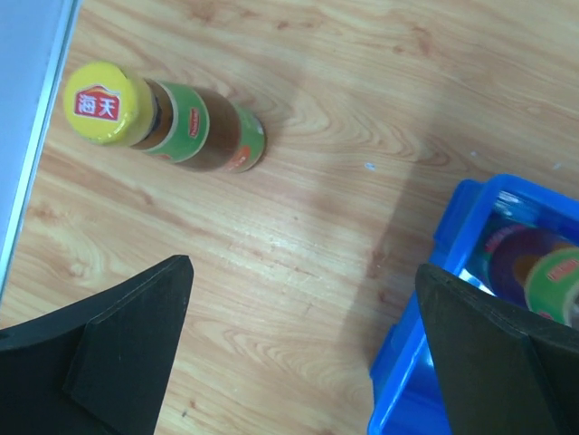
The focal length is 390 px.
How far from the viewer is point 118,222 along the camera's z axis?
1.200ft

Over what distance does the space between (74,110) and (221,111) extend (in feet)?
0.29

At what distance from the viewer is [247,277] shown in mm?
351

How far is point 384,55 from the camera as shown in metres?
0.31

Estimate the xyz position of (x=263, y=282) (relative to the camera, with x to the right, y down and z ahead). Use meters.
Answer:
(-0.023, 0.058, 0.349)

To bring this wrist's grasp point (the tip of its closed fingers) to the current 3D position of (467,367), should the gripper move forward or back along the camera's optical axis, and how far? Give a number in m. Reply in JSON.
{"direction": "back", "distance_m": 0.049}

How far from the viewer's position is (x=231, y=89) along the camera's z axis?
1.101ft

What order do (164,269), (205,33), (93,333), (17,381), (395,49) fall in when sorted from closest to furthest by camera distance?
(17,381) < (93,333) < (164,269) < (395,49) < (205,33)

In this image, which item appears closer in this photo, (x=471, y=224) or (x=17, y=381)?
(x=17, y=381)

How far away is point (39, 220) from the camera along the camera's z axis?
14.90 inches

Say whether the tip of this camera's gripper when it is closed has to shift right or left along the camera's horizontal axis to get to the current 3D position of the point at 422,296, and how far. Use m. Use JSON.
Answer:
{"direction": "right", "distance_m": 0.044}

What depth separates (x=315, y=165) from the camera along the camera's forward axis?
0.33 meters

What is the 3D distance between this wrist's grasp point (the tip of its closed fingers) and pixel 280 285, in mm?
203

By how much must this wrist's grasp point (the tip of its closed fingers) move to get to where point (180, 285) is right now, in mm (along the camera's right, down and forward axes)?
(-44, 5, -7)

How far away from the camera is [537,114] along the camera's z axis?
29.9 cm

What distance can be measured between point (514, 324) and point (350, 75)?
273 millimetres

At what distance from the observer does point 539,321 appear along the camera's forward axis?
8.7 cm

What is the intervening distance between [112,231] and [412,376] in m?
0.30

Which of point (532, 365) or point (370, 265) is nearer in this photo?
point (532, 365)

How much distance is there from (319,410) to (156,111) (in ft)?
0.99

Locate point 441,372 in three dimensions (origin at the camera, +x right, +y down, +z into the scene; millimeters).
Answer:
(48, 48, 119)

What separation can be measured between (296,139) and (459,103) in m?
0.13

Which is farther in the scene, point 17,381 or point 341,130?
point 341,130

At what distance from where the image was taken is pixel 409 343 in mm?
250

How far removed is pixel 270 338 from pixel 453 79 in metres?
0.27

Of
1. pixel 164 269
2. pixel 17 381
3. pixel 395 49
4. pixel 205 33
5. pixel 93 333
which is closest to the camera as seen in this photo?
pixel 17 381

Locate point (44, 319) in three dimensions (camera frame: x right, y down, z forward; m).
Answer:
(-0.054, 0.023, 0.087)
